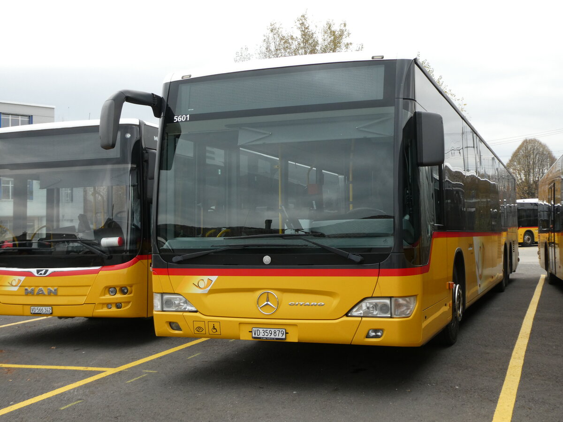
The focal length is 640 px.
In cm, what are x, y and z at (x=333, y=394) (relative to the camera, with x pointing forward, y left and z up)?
(568, -46, -163)

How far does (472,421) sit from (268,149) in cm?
290

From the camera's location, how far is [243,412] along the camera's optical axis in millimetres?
5168

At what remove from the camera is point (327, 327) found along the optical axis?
560 centimetres

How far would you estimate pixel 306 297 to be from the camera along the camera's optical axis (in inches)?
224

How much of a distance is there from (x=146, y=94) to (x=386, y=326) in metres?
3.26

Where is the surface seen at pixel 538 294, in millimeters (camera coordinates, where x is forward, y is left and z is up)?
(14086, -5655, -1840)

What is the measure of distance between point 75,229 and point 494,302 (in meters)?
8.22

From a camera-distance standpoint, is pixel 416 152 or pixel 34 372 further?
pixel 34 372

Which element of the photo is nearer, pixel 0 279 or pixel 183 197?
pixel 183 197

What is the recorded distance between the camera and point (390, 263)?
5.43m

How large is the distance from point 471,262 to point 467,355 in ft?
7.27

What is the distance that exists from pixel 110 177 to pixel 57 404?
3.58 m

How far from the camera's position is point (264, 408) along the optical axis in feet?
17.3

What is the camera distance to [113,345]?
8.56 meters

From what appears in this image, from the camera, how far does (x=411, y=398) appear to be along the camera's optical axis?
5.48 meters

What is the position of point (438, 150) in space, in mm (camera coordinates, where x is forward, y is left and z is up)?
(5656, -1389, 532)

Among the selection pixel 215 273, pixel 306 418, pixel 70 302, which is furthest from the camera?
pixel 70 302

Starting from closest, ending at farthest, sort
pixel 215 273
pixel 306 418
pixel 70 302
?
1. pixel 306 418
2. pixel 215 273
3. pixel 70 302

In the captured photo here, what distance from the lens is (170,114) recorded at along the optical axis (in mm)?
6414

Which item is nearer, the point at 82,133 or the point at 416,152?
the point at 416,152

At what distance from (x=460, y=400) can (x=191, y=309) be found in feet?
8.33

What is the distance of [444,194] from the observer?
7.42 meters
